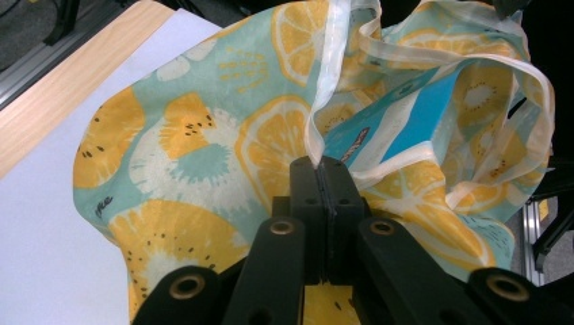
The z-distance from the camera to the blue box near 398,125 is 107 millimetres.
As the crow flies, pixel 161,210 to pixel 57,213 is 253 millimetres.
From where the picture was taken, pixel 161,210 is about 107 millimetres away.
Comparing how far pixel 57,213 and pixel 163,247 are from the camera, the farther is pixel 57,213.
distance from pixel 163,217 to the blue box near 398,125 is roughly 92 millimetres
